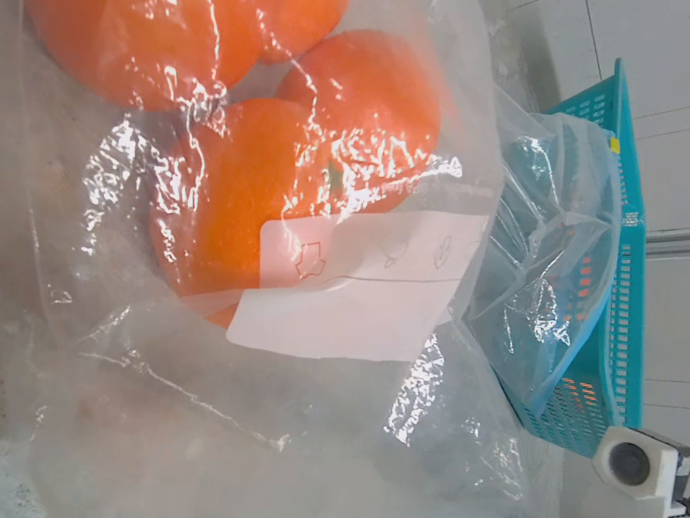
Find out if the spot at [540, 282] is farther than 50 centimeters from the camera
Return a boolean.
false
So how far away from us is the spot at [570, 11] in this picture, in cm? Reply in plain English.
The spot at [570, 11] is at a depth of 65.6 centimeters.
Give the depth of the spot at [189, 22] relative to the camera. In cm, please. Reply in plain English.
The spot at [189, 22] has a depth from the camera of 12.8 centimeters.
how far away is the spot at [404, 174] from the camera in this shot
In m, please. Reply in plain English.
Measured from the camera, the spot at [404, 174] is 0.171 meters away.
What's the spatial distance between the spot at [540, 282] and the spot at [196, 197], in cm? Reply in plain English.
The Euclidean distance from the spot at [540, 282] to the spot at [196, 197] measures 31.0 centimeters.
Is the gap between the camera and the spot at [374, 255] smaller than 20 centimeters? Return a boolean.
true
